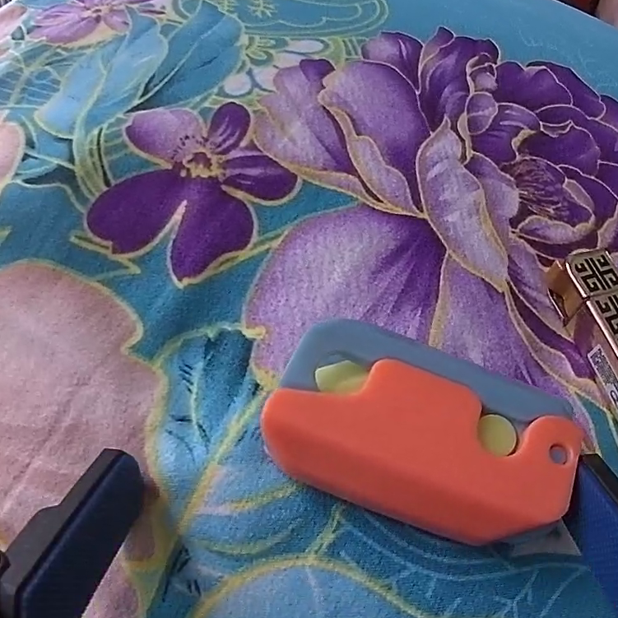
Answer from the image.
width of the orange knife at x=412, y=462 more than 0.02 metres? Reply YES or NO.
YES
Picture the camera frozen in place: which way must the orange knife at x=412, y=462 move to reach the horizontal centre of the image?
Left
